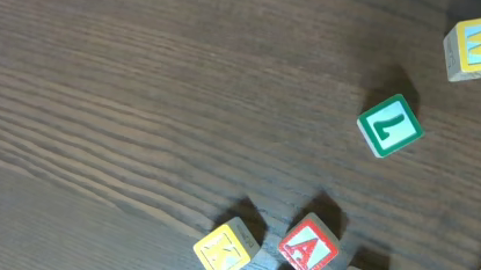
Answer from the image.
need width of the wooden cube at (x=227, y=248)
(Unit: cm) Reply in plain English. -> Side to side, the width of the wooden cube at (x=227, y=248) is about 3.8 cm.
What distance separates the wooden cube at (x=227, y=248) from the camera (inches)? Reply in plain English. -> The wooden cube at (x=227, y=248) sits 9.8 in from the camera.
